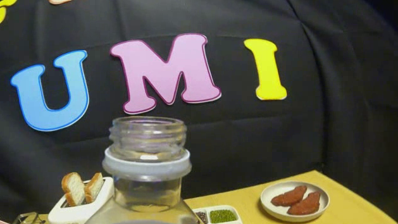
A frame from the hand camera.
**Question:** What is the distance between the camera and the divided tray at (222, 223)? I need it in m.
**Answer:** Estimated at 0.413 m.

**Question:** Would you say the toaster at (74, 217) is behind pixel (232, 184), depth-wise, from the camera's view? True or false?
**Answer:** False

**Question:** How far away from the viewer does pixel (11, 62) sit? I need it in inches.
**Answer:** I'd estimate 21.8 in.

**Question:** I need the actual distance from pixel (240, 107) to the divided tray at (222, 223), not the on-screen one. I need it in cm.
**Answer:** Straight line: 47.6 cm.

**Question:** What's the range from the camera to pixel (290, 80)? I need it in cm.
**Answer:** Estimated at 85.2 cm.

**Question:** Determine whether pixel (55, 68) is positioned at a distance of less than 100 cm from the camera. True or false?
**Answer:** True

